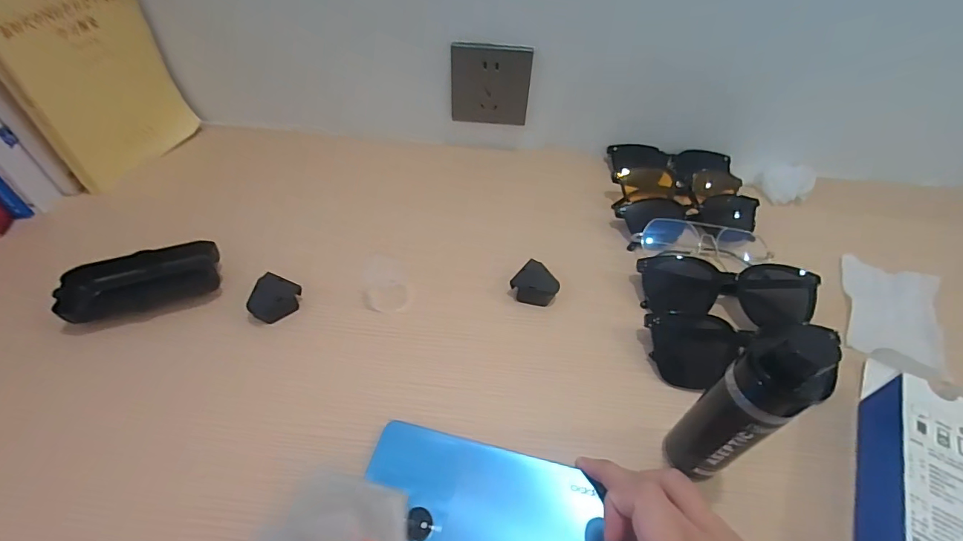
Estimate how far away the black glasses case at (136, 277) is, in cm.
36.8
